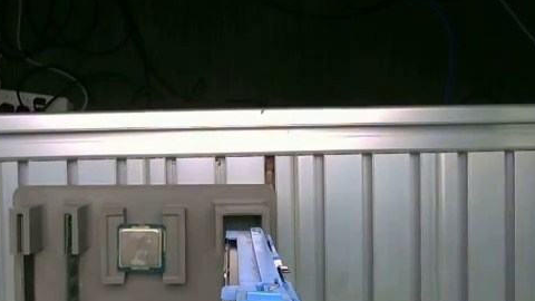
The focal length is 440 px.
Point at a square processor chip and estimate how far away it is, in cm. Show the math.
Position in the image: (140, 248)
Opposite edges: (118, 248), (163, 248)
Apparent span = 163 - 118 = 45 px
Actual span ≈ 3.4 cm
Depth = focal length * actual span / apparent span = 440 * 3.4 / 45 = 33.2 cm
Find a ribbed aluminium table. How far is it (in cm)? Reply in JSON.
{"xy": [434, 259], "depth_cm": 36.5}
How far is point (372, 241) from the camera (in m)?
0.36
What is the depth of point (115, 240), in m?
0.34
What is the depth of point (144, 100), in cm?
119.8
